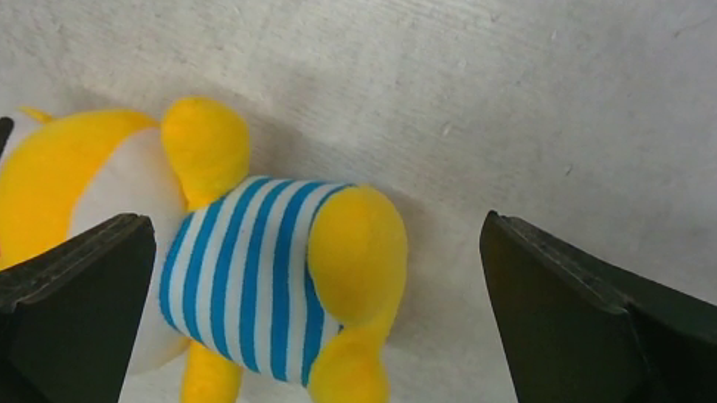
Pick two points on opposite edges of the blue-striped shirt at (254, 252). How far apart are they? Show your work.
Actual size ~ 7.2 cm
Edge pixels: (245, 366), (260, 178)
Size in pixels = sqrt((260 - 245)**2 + (366 - 178)**2) = 189 px
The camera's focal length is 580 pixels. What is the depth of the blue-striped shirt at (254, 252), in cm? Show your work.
Depth = focal length * actual size / size in pixels = 580 * 7.2 / 189 = 22.1 cm
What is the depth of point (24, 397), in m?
0.087
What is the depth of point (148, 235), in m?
0.149
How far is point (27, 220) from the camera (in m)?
0.214
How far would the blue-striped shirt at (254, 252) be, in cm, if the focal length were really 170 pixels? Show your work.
Depth = focal length * actual size / size in pixels = 170 * 7.2 / 189 = 6.5 cm
